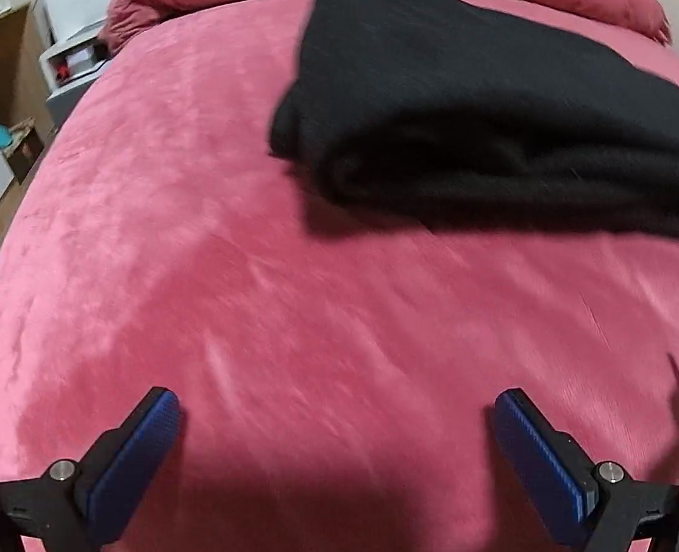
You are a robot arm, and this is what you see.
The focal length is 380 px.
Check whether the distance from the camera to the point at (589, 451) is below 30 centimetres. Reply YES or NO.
YES
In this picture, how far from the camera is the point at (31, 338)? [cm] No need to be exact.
14 centimetres
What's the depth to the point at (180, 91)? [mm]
294 millimetres
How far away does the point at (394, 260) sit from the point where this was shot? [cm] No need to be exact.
16 centimetres
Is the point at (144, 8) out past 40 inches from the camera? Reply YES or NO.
NO
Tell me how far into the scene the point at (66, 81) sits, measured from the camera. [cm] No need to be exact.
109 centimetres
